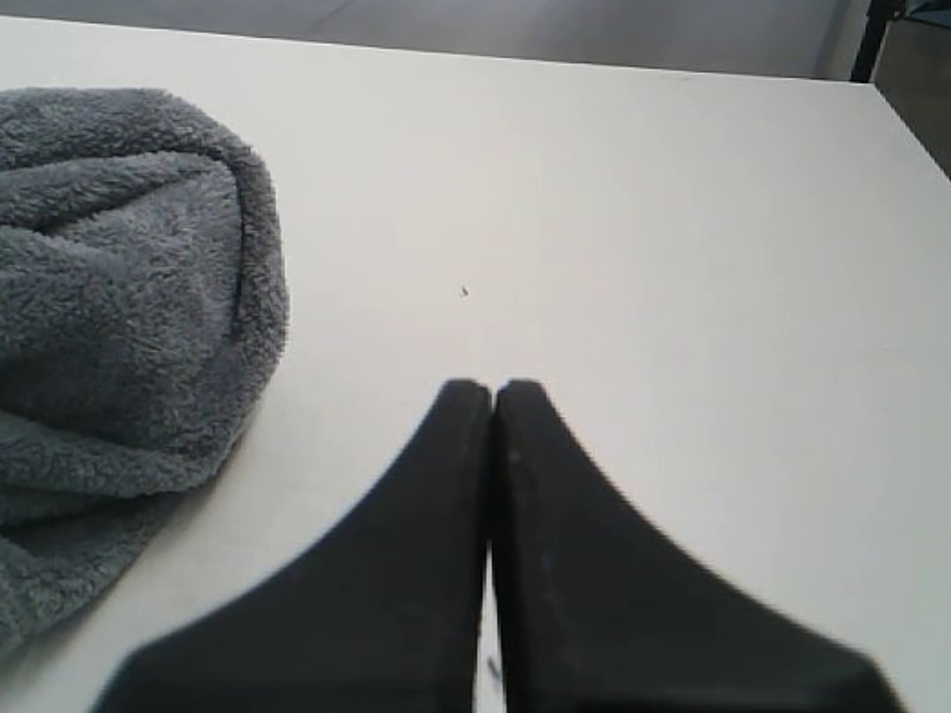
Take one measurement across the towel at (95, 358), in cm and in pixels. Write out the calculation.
Physical span ≈ 15.8 cm
Edge pixels: (95, 89), (95, 599)
Apparent span = 599 − 89 = 510 px
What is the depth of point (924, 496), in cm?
34.5
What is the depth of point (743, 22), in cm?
92.3
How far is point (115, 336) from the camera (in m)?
0.255
